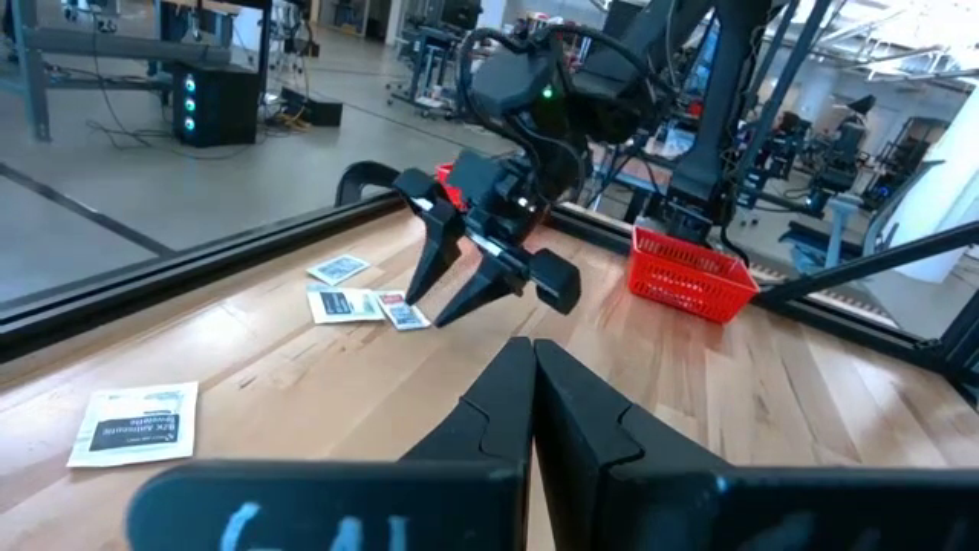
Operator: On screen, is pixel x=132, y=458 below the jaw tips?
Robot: Yes.
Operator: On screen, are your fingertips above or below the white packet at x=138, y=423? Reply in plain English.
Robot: The fingertips appear above the white packet at x=138, y=423 in the picture.
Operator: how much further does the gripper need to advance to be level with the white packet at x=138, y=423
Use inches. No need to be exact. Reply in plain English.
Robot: Projected onto the approach axis, the distance from the fingertips to the white packet at x=138, y=423 comes to 5in.
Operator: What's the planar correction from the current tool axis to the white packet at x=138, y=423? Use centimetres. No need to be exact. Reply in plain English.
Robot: Aligning the claw with the white packet at x=138, y=423 in the gripper's frame takes 20cm left and 10cm down.
